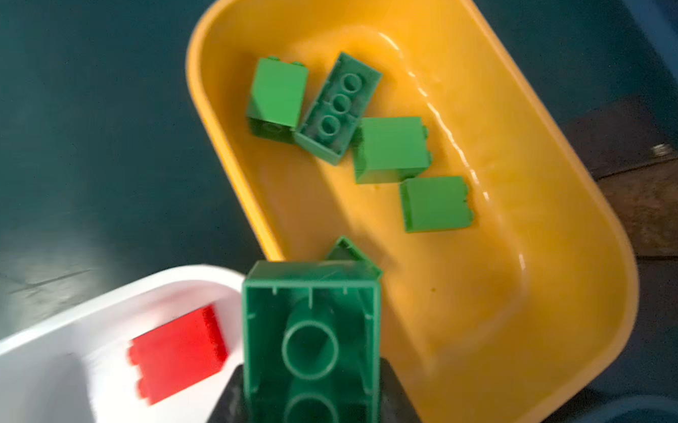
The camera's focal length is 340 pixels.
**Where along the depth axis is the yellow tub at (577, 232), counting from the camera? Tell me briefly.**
Approximately 20.4 cm.

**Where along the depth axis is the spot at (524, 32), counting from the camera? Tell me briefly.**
Approximately 27.8 cm.

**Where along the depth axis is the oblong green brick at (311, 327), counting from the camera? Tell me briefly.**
Approximately 8.1 cm.

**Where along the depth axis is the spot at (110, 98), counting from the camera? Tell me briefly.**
Approximately 21.6 cm.

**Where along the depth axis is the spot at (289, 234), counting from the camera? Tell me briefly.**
Approximately 21.8 cm.

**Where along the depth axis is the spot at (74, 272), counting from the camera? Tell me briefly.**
Approximately 19.7 cm.

